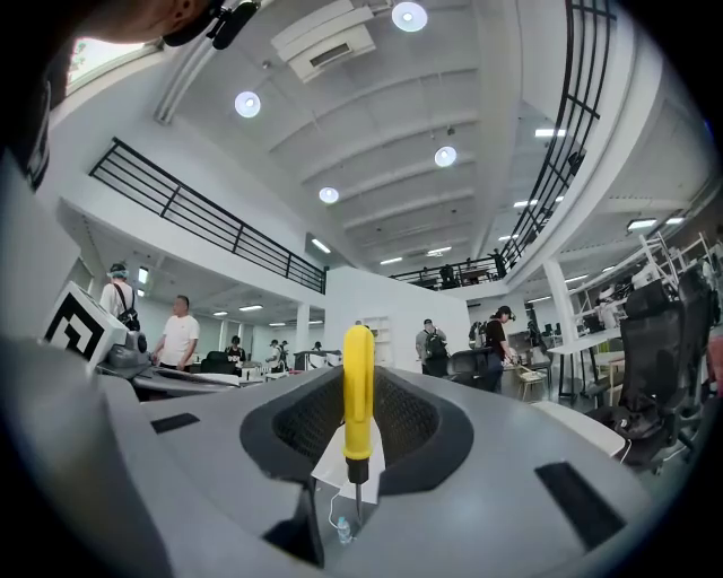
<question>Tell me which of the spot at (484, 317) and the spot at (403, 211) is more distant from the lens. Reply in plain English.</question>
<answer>The spot at (403, 211) is the farther one.</answer>
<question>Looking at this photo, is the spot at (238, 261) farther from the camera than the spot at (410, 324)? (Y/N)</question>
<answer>N</answer>
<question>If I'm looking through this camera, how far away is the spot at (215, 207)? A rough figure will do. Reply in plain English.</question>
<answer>It's roughly 2.5 meters from the lens.</answer>
